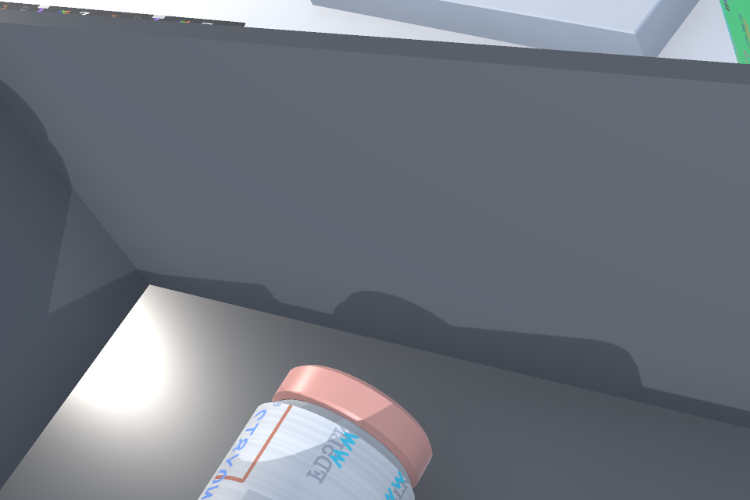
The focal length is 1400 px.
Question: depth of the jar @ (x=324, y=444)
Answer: 46.4 centimetres

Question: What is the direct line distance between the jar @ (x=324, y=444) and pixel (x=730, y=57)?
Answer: 26.5 centimetres

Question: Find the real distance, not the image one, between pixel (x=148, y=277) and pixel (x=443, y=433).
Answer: 18.7 centimetres

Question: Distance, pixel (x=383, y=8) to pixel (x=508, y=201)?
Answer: 30.0 centimetres

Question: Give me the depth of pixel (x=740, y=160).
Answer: 36.6 centimetres

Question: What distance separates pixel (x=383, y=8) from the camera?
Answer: 71.7 centimetres

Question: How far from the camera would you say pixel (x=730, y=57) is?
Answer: 60.3 centimetres

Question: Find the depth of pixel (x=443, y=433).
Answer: 52.7 centimetres

